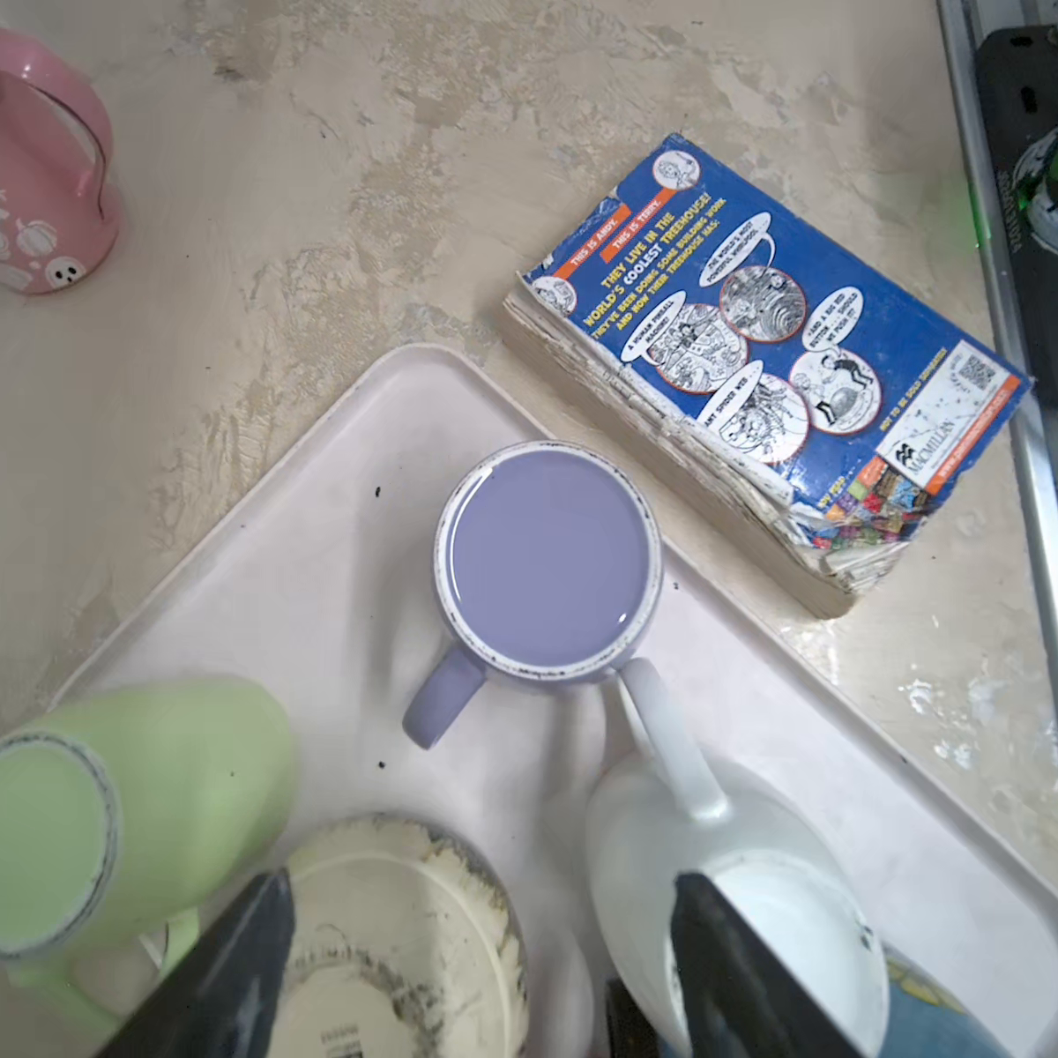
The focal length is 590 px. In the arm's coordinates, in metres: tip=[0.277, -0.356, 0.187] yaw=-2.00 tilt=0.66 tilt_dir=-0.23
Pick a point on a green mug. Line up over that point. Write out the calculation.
Green mug: pixel (107, 817)
Going straight down, the gripper lands at: (534, 706)
Offset right in the picture ≈ -0.116 m
Offset up in the picture ≈ -0.017 m
Picture right, in the arm's axes = (cos(yaw), sin(yaw)) = (cos(-2.00), sin(-2.00)) = (-0.416, -0.909)
Picture up, in the arm's axes = (-sin(yaw), cos(yaw)) = (0.909, -0.416)
Move = offset right × picture right + offset up × picture up = -0.116 × (-0.416, -0.909) + (-0.017) × (0.909, -0.416) = (0.033, 0.113) m
Goal = tip + move = (0.277, -0.356) + (0.033, 0.113) = (0.310, -0.243) m
Distance to move = √(0.033² + 0.113²) = 0.118 m
Already lined up (within 0.02 m)? 0.118 ≥ 0.02, so no
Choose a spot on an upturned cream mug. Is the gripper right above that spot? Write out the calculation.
Upturned cream mug: pixel (402, 905)
Going straight down, the gripper lands at: (534, 706)
Offset right in the picture ≈ -0.036 m
Offset up in the picture ≈ -0.044 m
Picture right, in the arm's axes = (cos(yaw), sin(yaw)) = (cos(-2.00), sin(-2.00)) = (-0.416, -0.909)
Picture up, in the arm's axes = (-sin(yaw), cos(yaw)) = (0.909, -0.416)
Move = offset right × picture right + offset up × picture up = -0.036 × (-0.416, -0.909) + (-0.044) × (0.909, -0.416) = (-0.025, 0.051) m
Goal = tip + move = (0.277, -0.356) + (-0.025, 0.051) = (0.252, -0.305) m
Distance to move = √((-0.025)² + 0.051²) = 0.057 m
Lined up (within 0.02 m)? 0.057 ≥ 0.02, so no
